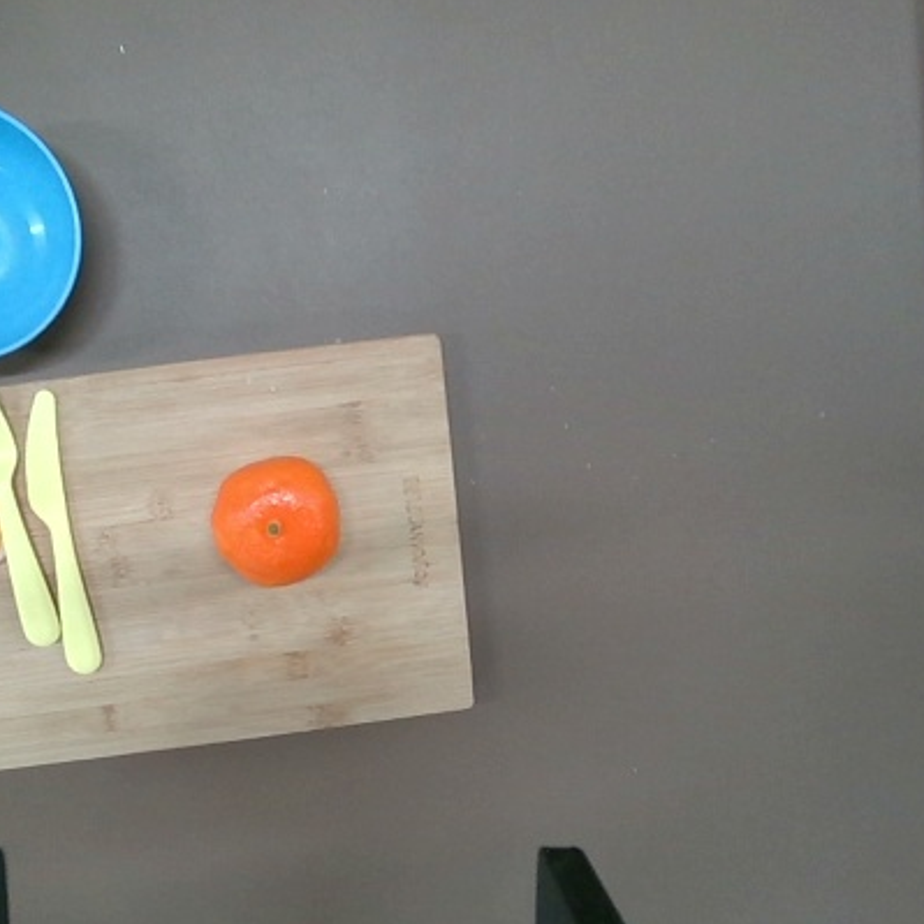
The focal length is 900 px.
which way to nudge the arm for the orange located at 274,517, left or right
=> I'm going with left.
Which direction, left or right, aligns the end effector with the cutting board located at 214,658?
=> Left, no doubt.
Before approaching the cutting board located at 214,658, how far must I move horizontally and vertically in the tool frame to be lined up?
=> It's 6.4 centimetres left and 5.4 centimetres down in the gripper's frame.
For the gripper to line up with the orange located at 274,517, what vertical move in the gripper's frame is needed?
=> Shift 4.0 centimetres up to line up.
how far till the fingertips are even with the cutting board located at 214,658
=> 39.3 centimetres.
